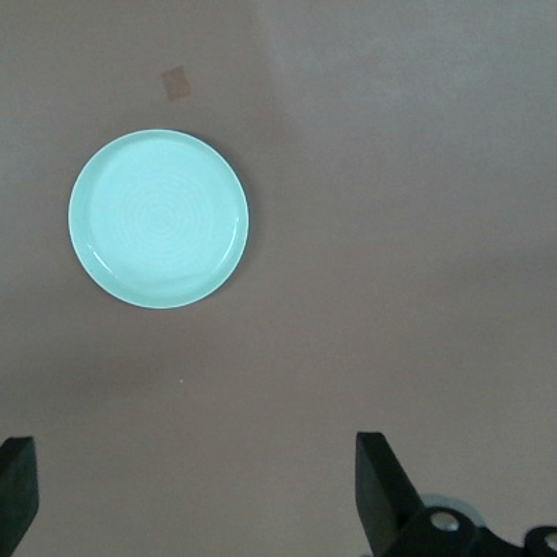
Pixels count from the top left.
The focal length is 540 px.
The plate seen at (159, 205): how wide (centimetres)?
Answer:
~18.6 centimetres
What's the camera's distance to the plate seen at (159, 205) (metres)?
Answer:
~0.567 metres
